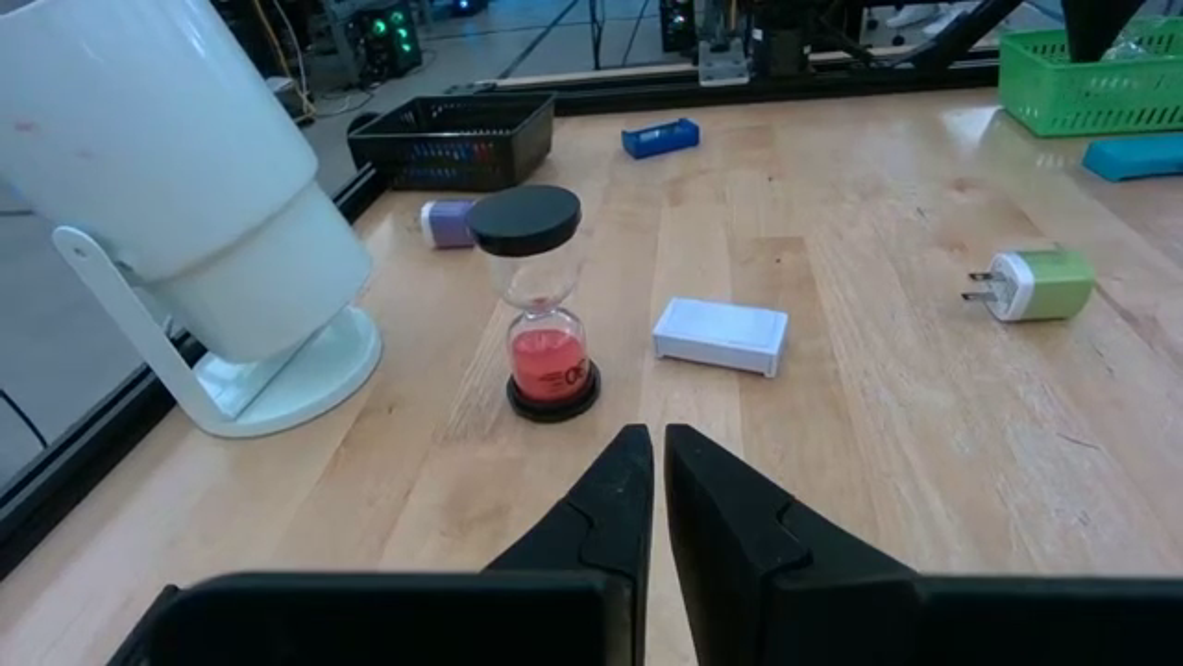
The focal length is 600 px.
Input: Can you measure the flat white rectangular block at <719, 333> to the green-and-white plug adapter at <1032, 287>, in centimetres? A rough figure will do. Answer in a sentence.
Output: A string stretched from the flat white rectangular block at <719, 333> to the green-and-white plug adapter at <1032, 287> would measure 15cm.
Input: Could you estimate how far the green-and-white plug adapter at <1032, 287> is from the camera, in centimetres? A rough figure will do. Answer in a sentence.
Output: In camera coordinates, the green-and-white plug adapter at <1032, 287> has a depth of 28cm.
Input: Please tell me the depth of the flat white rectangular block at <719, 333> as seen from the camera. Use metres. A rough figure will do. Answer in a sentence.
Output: The camera sees the flat white rectangular block at <719, 333> at a depth of 0.29m.
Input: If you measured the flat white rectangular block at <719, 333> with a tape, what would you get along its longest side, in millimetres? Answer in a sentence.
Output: Based on the photo, the length of the flat white rectangular block at <719, 333> is estimated at 62mm.
